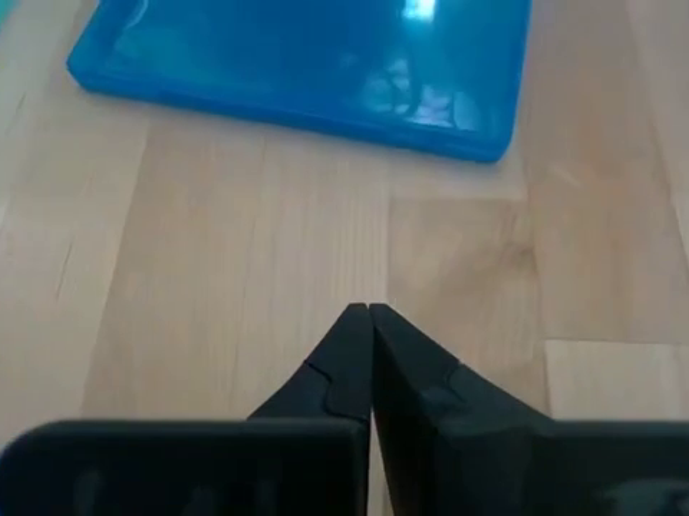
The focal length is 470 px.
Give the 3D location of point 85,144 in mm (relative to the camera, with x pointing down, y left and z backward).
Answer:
(-44, 100, -174)

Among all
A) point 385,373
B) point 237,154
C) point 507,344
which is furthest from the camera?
point 237,154

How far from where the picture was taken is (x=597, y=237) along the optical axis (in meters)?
0.155

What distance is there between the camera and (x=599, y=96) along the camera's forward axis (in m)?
0.176

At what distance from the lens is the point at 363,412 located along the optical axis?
62mm

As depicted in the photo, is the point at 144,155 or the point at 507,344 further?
the point at 144,155

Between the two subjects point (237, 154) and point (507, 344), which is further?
point (237, 154)

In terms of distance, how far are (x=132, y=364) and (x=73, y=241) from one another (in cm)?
5.1

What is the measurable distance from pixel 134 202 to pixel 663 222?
181mm

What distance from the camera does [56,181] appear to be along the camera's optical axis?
0.549ft

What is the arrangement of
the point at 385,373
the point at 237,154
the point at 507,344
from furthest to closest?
the point at 237,154 > the point at 507,344 > the point at 385,373

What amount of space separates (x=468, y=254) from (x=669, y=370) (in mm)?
66

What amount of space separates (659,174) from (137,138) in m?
0.189

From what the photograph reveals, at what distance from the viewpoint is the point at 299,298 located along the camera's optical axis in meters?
0.148

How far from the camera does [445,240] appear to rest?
0.510ft

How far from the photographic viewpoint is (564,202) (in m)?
0.160

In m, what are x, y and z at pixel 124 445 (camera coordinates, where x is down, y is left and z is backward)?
(0.014, 0.016, -0.034)

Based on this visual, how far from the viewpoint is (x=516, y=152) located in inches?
6.59

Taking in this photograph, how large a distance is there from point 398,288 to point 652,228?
0.086m

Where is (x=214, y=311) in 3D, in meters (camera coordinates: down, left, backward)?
(0.017, 0.042, -0.147)

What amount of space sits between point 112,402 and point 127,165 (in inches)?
3.36

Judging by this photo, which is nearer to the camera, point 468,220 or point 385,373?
point 385,373

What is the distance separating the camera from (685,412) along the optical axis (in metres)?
0.134
